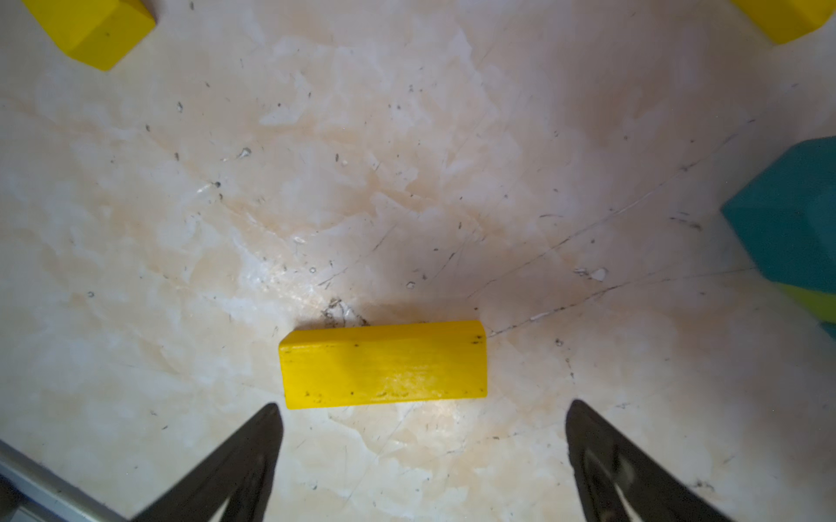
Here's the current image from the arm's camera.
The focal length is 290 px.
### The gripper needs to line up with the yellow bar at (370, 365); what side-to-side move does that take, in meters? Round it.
Left by 0.02 m

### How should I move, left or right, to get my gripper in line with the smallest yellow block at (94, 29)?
Left

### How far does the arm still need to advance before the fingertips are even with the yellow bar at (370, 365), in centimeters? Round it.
3 cm

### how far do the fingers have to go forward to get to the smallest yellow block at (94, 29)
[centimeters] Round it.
7 cm

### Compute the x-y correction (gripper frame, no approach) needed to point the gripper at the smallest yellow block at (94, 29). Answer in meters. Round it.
Left by 0.12 m; up by 0.11 m

